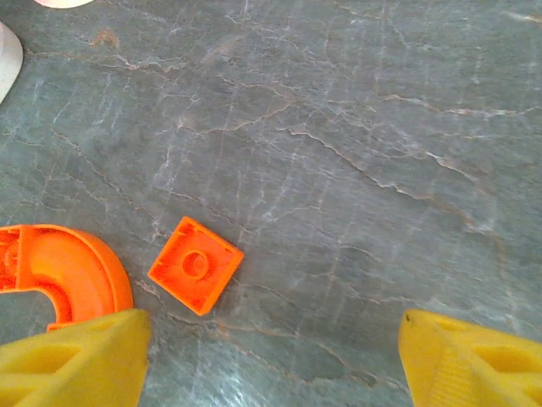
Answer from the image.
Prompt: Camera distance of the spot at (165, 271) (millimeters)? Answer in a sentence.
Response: The estimated depth of the spot at (165, 271) from the camera is 152 millimeters.

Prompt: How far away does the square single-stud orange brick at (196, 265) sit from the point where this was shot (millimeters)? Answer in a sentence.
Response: Along the camera's viewing axis, the square single-stud orange brick at (196, 265) is 152 millimeters out.

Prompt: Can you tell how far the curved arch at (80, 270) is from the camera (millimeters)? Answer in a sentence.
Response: The camera is separated from the curved arch at (80, 270) by 158 millimeters.

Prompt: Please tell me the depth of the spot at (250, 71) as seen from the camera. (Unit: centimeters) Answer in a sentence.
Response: Looking through the camera, the spot at (250, 71) is about 17.5 centimeters away.

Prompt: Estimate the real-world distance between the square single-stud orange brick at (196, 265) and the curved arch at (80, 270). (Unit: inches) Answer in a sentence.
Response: In the real scene, the square single-stud orange brick at (196, 265) and the curved arch at (80, 270) are separated by 2.3 inches, point to point.

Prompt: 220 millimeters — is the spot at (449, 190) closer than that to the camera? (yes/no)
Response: Yes

